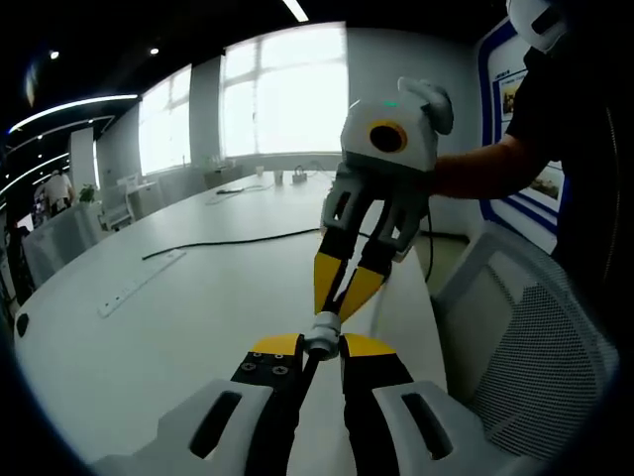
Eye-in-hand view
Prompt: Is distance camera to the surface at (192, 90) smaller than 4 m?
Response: yes

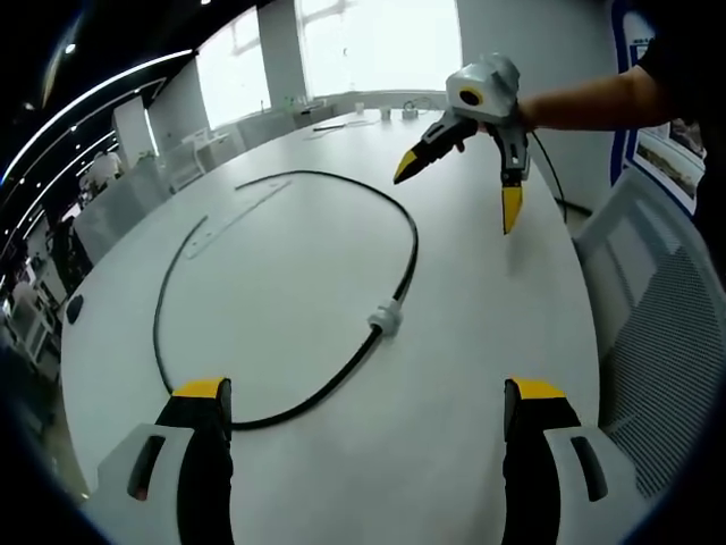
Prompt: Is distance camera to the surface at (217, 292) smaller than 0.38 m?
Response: yes

